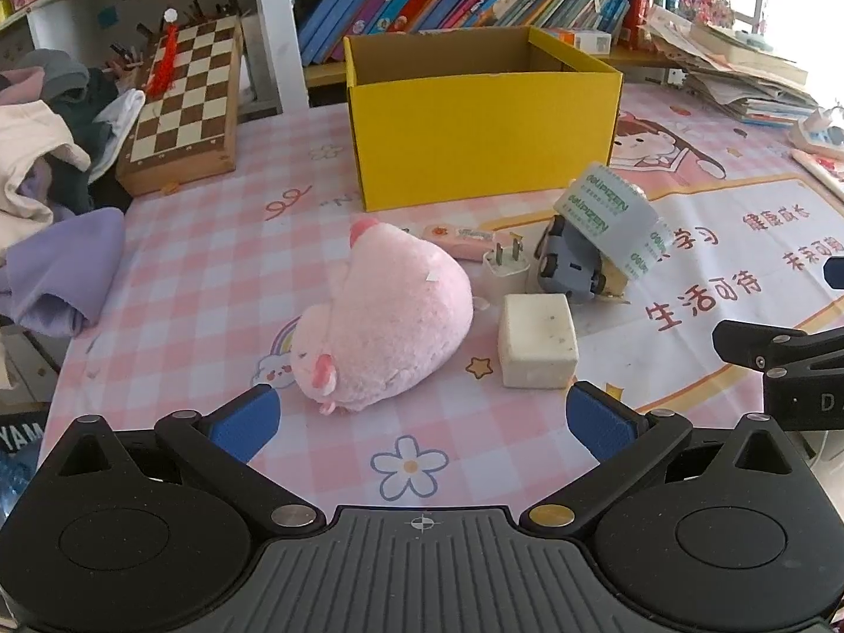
Can you confirm whether the white block at (536,342) is wider than 0.02 m? Answer in JSON.
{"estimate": true}
quick one: does the chessboard at (187,100) move right or left to get to the white plug? Answer in JSON.
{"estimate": "right"}
From where the camera sits, is the white plug closer or farther than the chessboard at (187,100)? Answer in JSON.
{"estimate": "closer"}
Horizontally in the photo, is the path from the pink plush toy to the white block at (536,342) to the right or to the left? Answer in JSON.
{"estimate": "right"}
hey, quick one: if someone slid the white block at (536,342) over to the open yellow box at (483,139), would it be getting closer to the camera or farther from it? Answer in JSON.
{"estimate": "farther"}
In the photo, is the chessboard at (187,100) right or left of the grey toy car? Answer in JSON.
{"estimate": "left"}
hey, quick one: if someone slid the pink plush toy over to the chessboard at (187,100), would it be getting closer to the camera or farther from it? Answer in JSON.
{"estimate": "farther"}
